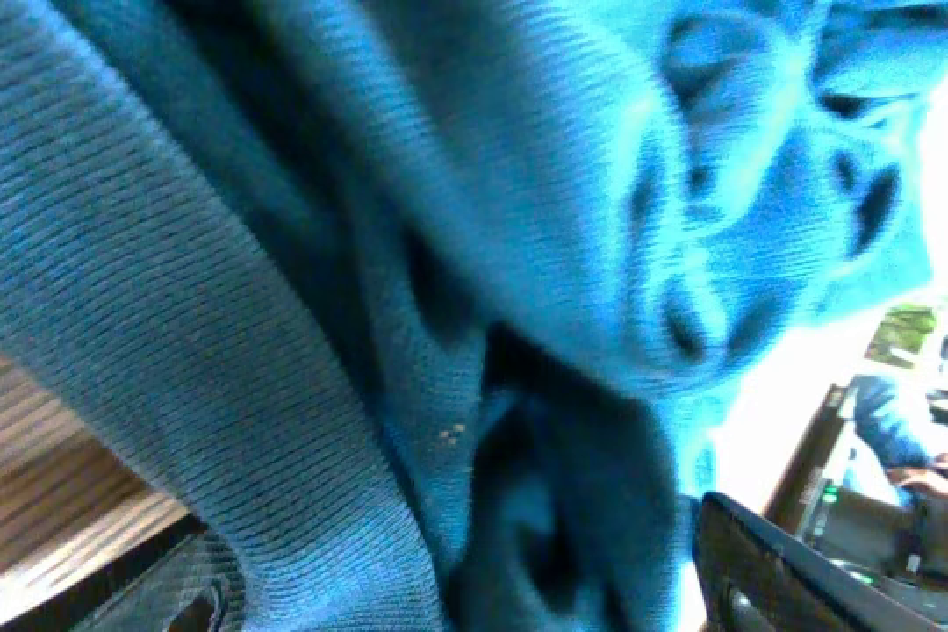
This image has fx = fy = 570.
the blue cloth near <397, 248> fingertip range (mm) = 47
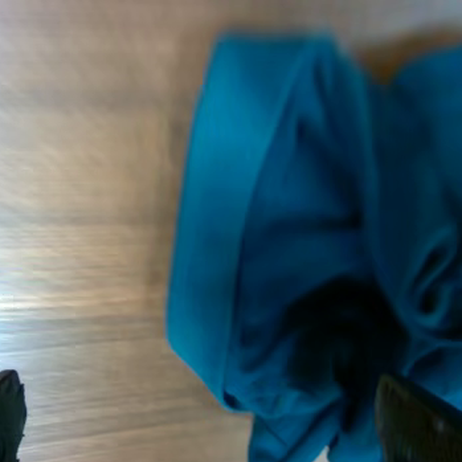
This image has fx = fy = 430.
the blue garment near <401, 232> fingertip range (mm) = 158
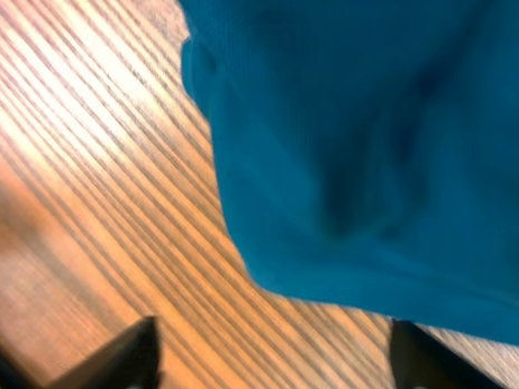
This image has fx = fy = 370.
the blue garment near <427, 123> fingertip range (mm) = 94
